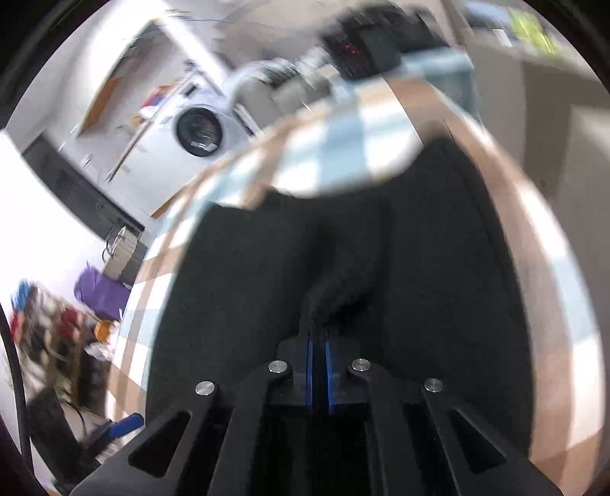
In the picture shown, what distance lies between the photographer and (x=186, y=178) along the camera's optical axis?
220.2 cm

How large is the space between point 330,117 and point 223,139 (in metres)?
1.874

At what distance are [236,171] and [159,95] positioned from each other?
203.8 cm

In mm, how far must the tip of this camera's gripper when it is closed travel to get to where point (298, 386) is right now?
58

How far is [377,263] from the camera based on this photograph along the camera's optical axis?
0.153 meters

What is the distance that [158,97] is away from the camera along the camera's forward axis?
4.606ft

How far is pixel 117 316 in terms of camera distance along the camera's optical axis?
3.710 ft

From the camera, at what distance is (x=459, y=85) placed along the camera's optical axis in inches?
23.33

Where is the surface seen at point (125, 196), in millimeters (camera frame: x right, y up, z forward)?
(-2456, 852, 2212)

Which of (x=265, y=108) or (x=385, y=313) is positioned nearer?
(x=385, y=313)

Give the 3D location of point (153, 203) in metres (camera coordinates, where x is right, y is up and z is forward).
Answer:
(-2.074, 0.756, 2.421)

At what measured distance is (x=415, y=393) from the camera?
66 millimetres

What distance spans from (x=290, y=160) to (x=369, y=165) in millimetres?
181

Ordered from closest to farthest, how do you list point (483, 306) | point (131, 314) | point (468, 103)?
point (483, 306) → point (131, 314) → point (468, 103)

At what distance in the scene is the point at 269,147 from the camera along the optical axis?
48.3 centimetres

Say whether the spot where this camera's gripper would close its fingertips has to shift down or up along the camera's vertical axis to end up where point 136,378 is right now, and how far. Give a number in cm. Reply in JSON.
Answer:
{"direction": "down", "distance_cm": 15.1}

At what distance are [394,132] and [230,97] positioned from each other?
1.665m

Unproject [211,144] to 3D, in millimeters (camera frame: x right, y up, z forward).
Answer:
(-963, 1103, 1843)

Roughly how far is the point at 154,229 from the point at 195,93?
1950 millimetres

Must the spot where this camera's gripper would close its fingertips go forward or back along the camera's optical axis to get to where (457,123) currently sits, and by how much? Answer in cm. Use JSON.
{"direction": "forward", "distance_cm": 9.6}

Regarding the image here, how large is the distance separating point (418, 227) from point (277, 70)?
189.1 cm

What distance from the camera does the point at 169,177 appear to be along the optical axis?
7.101ft

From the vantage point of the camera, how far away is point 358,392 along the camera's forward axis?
0.069 m

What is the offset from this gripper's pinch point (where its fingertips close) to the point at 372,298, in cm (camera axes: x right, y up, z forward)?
(3.6, 1.3, 1.5)

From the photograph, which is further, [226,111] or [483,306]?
[226,111]

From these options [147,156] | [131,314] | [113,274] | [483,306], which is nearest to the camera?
[483,306]

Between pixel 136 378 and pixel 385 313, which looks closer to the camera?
pixel 385 313
